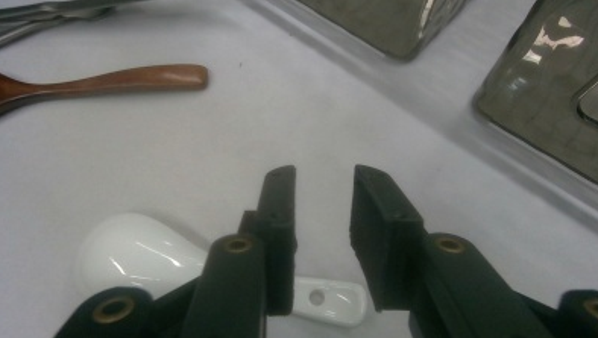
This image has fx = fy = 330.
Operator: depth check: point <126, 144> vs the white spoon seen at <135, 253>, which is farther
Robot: point <126, 144>
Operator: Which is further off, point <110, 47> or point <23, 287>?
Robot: point <110, 47>
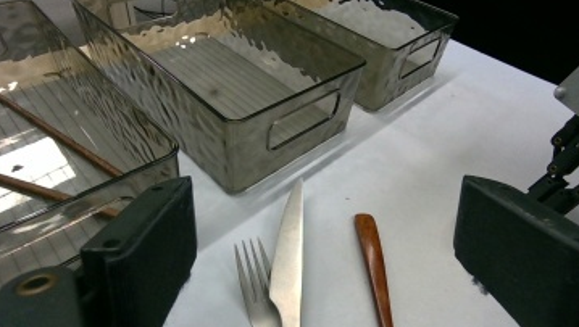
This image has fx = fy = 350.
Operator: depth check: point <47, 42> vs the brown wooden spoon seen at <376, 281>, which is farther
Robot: point <47, 42>
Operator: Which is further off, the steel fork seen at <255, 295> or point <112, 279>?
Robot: the steel fork seen at <255, 295>
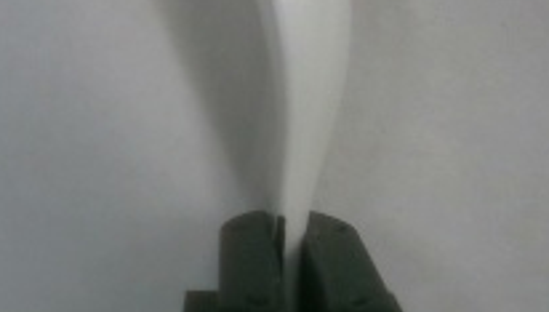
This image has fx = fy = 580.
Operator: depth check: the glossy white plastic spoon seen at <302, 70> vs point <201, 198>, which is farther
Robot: point <201, 198>
